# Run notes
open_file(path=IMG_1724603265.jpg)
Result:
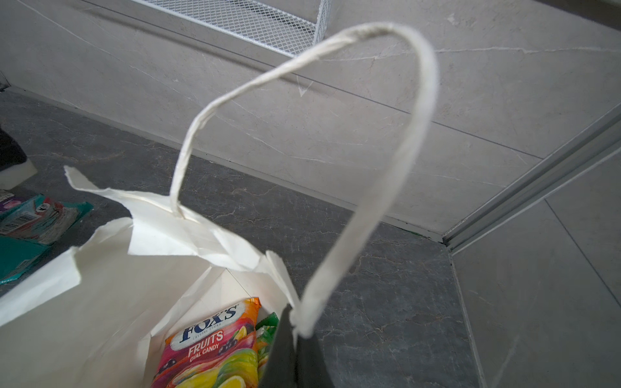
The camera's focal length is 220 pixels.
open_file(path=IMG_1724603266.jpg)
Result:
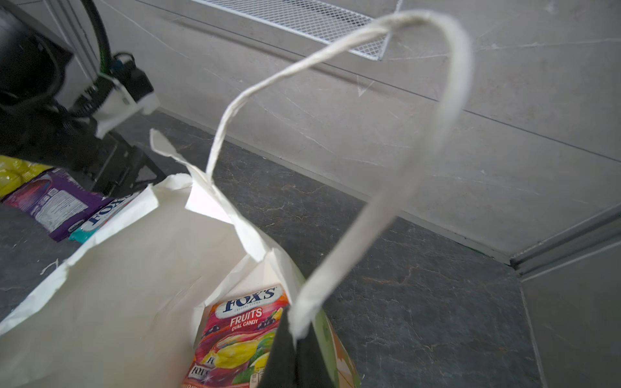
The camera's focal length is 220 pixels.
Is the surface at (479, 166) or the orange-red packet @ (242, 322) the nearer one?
orange-red packet @ (242, 322)

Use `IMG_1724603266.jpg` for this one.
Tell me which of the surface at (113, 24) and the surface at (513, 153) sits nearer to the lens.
surface at (513, 153)

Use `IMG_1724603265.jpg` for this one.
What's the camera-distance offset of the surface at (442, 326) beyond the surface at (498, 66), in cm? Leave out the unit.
9.1

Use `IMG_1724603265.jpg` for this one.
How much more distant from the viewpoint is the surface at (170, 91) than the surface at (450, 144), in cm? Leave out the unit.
6.4

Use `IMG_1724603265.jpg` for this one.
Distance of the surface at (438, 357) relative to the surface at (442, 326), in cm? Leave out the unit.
5.3

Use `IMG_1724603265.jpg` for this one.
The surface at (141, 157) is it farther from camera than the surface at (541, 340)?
yes

